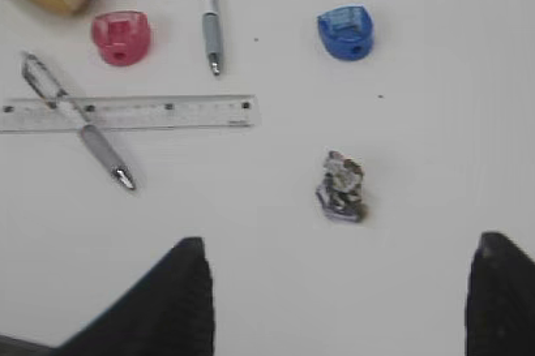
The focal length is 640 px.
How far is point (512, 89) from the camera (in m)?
0.431
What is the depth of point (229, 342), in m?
0.334
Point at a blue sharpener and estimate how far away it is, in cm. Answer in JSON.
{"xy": [345, 26], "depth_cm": 44.4}
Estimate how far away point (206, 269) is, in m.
0.108
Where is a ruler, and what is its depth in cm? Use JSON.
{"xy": [148, 111], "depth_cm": 42.2}
